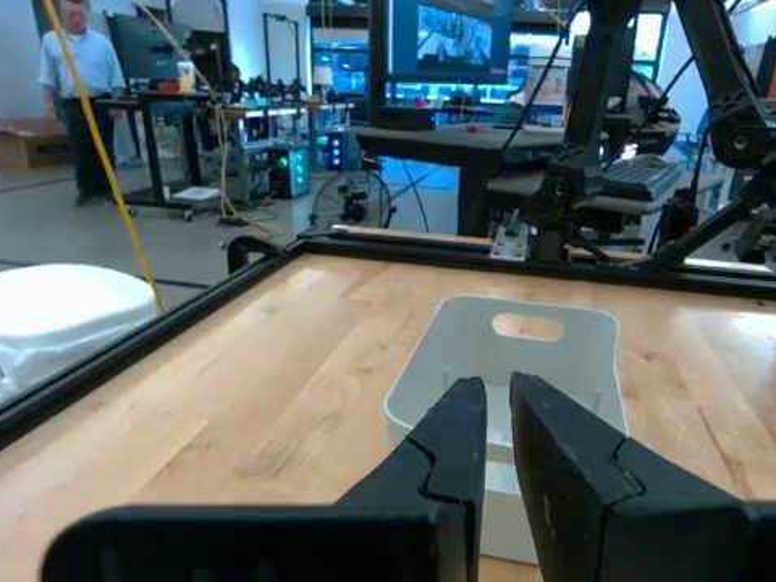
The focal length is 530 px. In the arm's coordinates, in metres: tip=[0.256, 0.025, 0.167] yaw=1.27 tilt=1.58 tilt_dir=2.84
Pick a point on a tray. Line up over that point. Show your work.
Tray: at (581, 324)
Spot straight below the gripper: below the picture
Error right in the picture ≈ 0.101 m
Error up in the picture ≈ 0.283 m
Picture right, in the arm's axes = (cos(yaw), sin(yaw)) = (cos(1.27), sin(1.27)) = (0.296, 0.955)
Picture up, in the arm's axes = (-sin(yaw), cos(yaw)) = (-0.955, 0.296)
Move = error right × picture right + error up × picture up = 0.101 × (0.296, 0.955) + 0.283 × (-0.955, 0.296) = (-0.240, 0.180) m
Target = tip + move = (0.256, 0.025) + (-0.240, 0.180) = (0.016, 0.205) m
Distance to move = √((-0.240)² + 0.180²) = 0.300 m
Lined up already (within 0.02 m)? 0.300 ≥ 0.02, so no
